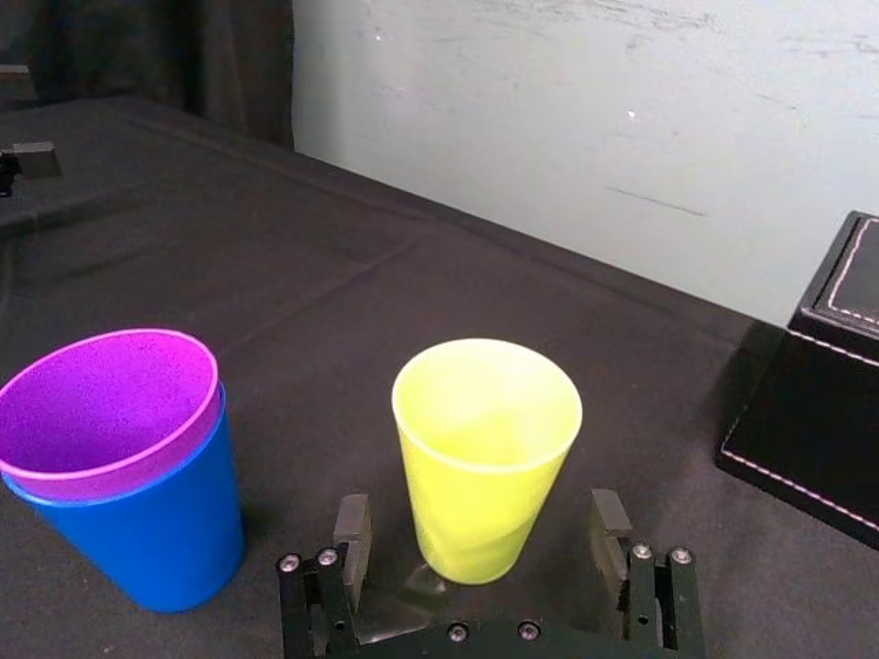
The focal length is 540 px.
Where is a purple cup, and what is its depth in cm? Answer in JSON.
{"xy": [114, 408], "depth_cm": 19.3}
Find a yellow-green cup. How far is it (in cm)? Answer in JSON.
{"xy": [486, 411], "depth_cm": 21.9}
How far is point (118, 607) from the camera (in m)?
0.203
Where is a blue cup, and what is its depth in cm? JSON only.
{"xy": [166, 538], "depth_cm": 16.8}
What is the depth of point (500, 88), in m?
0.689
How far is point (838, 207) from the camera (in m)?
0.518
